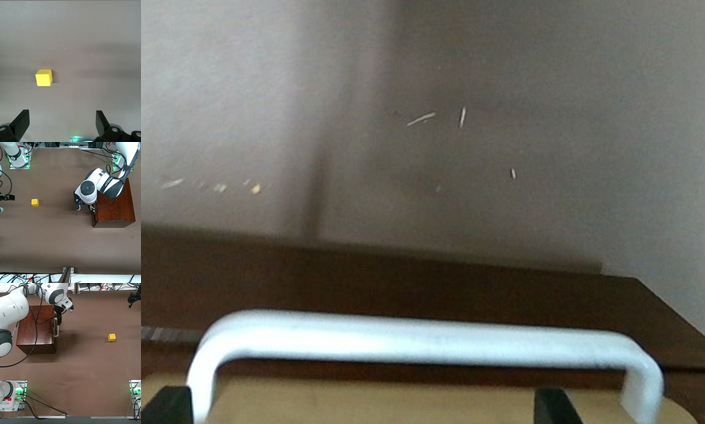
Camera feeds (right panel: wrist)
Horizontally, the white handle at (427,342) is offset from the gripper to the right.
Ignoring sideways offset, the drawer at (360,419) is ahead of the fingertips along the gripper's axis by 1 in.
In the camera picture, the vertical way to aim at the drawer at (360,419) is down.
